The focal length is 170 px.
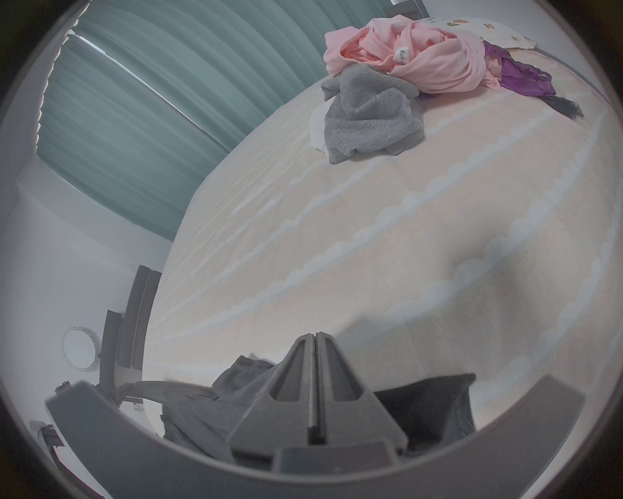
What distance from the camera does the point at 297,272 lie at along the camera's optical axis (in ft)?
0.592

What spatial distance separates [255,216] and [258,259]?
9.7cm

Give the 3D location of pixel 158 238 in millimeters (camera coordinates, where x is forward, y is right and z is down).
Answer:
(1783, -2074, -153)

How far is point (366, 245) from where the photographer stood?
0.147 m

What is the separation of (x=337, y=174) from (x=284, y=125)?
17.38 inches

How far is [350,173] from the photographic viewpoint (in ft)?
0.644

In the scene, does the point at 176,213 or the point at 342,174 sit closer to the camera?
the point at 342,174

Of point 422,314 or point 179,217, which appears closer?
point 422,314

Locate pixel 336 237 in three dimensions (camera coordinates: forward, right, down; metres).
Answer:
(0.170, 0.026, -0.012)

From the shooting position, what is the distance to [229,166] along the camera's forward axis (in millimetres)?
692

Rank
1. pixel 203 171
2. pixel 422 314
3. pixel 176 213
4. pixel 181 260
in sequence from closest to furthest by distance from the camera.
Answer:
1. pixel 422 314
2. pixel 181 260
3. pixel 203 171
4. pixel 176 213

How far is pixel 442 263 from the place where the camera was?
0.104 metres

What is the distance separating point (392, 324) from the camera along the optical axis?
4.27 inches

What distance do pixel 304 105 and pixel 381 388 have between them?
74.3cm

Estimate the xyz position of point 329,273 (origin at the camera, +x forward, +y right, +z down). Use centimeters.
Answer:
(15.7, 1.7, 2.3)

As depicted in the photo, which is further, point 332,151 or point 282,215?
point 282,215

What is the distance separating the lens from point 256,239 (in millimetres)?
255

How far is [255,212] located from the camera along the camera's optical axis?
0.972ft

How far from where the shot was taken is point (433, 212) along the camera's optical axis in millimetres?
121

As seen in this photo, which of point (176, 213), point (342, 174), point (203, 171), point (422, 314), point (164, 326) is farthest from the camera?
point (176, 213)

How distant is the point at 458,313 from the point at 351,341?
80 millimetres

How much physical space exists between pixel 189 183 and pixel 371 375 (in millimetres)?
1937

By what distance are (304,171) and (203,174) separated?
1.580 metres
